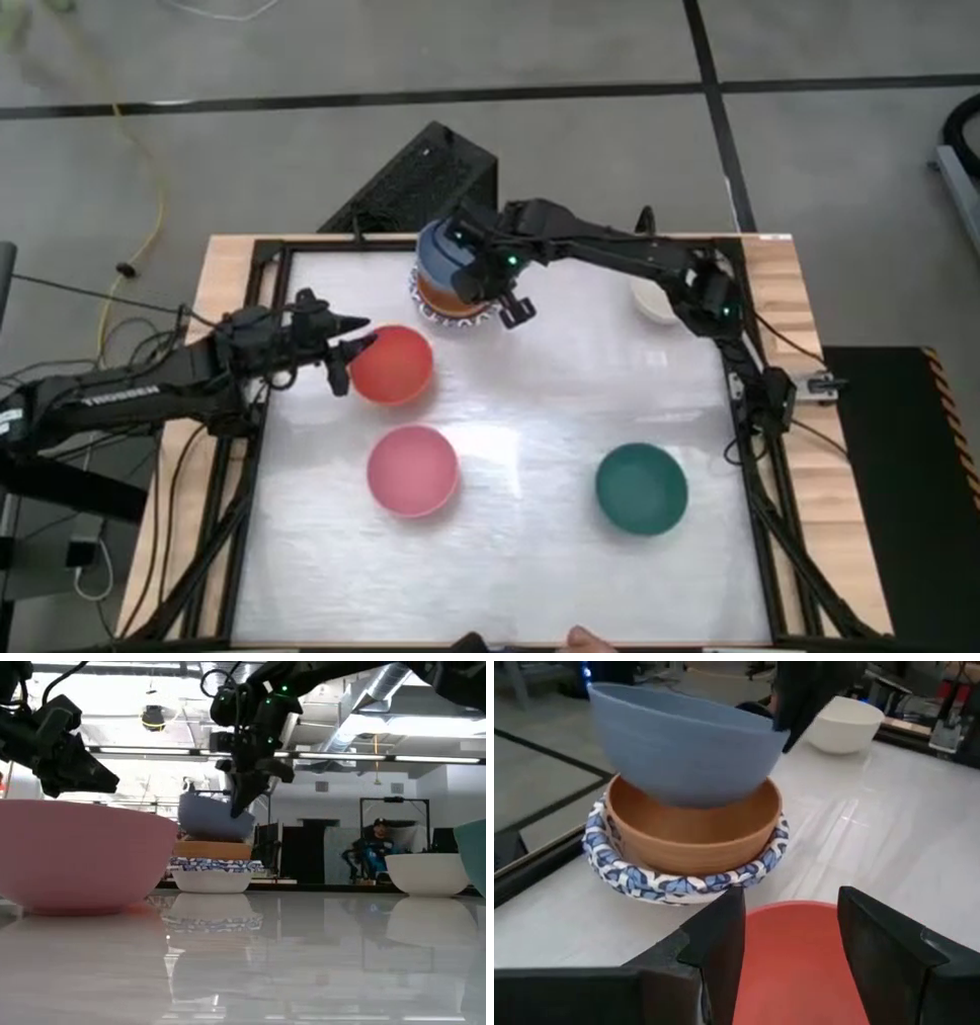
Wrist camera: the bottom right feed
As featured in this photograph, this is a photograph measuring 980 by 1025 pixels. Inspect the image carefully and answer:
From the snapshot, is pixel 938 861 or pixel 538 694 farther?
pixel 538 694

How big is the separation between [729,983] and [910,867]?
1.198 ft

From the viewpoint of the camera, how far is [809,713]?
10.26 inches

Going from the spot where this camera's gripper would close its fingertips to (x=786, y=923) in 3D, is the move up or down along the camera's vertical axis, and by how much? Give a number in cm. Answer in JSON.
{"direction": "down", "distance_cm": 3.9}

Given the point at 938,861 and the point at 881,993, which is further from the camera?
the point at 938,861

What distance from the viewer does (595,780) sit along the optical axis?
174.5 cm

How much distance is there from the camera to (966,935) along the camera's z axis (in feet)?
1.00

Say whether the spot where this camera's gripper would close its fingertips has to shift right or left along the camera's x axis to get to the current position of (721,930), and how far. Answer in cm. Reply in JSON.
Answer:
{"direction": "left", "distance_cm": 2.2}

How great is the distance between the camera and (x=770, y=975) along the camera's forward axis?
0.790ft

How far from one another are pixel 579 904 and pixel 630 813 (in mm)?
96

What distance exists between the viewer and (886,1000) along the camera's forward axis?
0.233ft

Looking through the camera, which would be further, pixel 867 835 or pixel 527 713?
pixel 527 713

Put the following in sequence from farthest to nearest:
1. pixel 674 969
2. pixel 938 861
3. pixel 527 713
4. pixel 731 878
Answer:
pixel 527 713, pixel 938 861, pixel 731 878, pixel 674 969

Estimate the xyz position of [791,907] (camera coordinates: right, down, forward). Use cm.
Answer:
(3.9, 4.7, 23.4)

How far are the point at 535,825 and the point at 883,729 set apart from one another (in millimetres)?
1376

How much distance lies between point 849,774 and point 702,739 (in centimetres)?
41.0

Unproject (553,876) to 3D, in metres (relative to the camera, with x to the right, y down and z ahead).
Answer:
(-0.181, 0.034, 0.337)

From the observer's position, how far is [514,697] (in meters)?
2.68

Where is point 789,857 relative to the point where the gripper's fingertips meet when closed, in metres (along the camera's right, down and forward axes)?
(0.045, -0.002, 0.276)

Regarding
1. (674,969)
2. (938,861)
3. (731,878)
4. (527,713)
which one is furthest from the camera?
(527,713)

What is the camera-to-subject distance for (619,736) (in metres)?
0.22

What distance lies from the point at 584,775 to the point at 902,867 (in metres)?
1.76

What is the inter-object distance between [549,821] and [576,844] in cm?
125.7

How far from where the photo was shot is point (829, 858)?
387 millimetres

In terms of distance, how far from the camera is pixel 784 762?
57.4 centimetres

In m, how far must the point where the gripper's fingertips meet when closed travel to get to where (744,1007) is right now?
0.15

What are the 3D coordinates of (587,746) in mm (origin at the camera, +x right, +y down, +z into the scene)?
(-914, -595, 2078)
